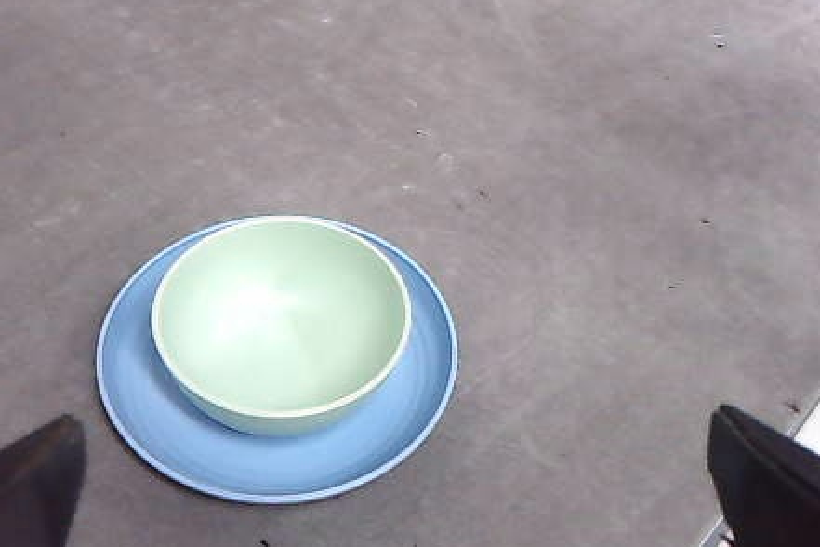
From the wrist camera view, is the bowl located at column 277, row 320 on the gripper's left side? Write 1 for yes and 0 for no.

1

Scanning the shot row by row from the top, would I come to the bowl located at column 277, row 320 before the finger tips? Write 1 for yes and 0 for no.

1

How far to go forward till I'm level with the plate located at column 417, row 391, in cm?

About 31.5 centimetres

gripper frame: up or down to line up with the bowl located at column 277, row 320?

Down

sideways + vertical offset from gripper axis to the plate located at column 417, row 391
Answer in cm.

Right 0.8 centimetres; down 18.4 centimetres

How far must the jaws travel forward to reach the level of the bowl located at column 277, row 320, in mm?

About 359 millimetres

